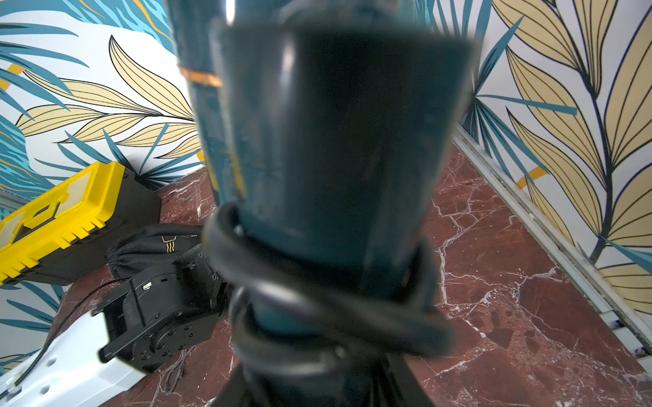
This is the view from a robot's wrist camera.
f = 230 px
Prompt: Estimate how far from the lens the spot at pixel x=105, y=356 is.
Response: 18.6 centimeters

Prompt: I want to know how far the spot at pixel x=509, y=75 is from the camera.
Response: 36.2 centimeters

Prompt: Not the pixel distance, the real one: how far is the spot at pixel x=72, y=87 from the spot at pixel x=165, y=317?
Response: 63.6 centimeters

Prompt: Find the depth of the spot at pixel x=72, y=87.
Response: 52.7 centimeters

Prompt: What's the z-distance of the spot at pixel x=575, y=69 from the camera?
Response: 27.1 centimeters

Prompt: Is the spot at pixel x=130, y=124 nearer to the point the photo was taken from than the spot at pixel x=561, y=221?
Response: no

